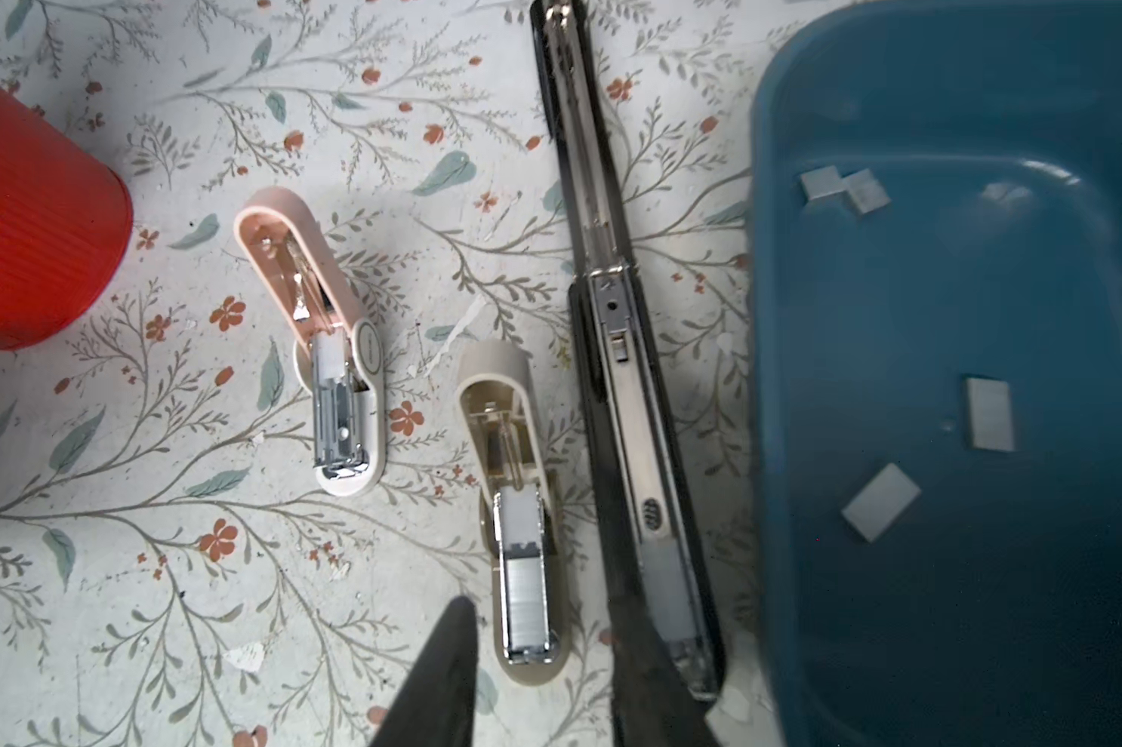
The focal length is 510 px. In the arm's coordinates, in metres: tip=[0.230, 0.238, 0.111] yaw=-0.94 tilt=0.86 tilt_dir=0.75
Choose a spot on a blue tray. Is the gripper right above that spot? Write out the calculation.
Blue tray: at (1052, 644)
Where the gripper would land: (579, 590)
Error right in the picture ≈ 0.151 m
Error up in the picture ≈ -0.015 m
Picture right, in the arm's axes = (cos(yaw), sin(yaw)) = (cos(-0.94), sin(-0.94)) = (0.590, -0.808)
Picture up, in the arm's axes = (-sin(yaw), cos(yaw)) = (0.808, 0.590)
Move = error right × picture right + error up × picture up = 0.151 × (0.590, -0.808) + (-0.015) × (0.808, 0.590) = (0.077, -0.131) m
New position = tip + move = (0.230, 0.238) + (0.077, -0.131) = (0.307, 0.107) m
Distance to move = √(0.077² + (-0.131)²) = 0.152 m
Lined up (within 0.02 m)? 0.152 ≥ 0.02, so no
